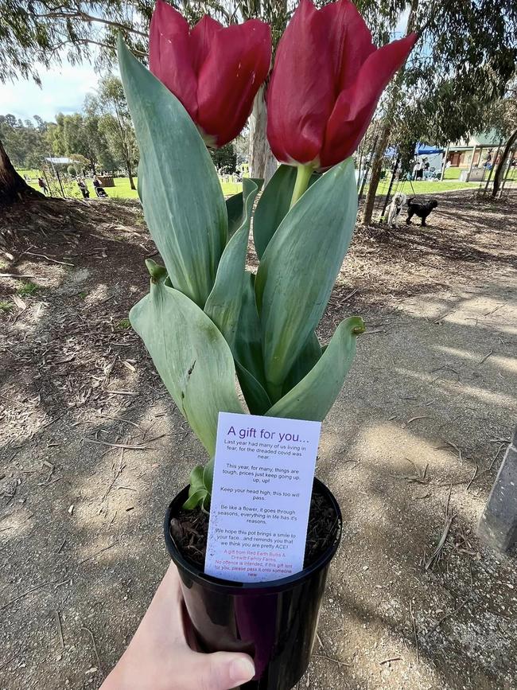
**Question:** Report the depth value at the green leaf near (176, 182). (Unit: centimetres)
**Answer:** 30.0 cm

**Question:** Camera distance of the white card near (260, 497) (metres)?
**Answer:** 0.334 m

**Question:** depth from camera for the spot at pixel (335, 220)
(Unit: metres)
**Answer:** 0.299 m

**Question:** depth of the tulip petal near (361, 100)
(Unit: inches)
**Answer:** 11.1 in

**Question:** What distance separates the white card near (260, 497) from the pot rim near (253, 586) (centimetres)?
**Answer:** 7.3 cm

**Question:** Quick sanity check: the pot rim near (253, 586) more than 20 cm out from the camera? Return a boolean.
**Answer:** true

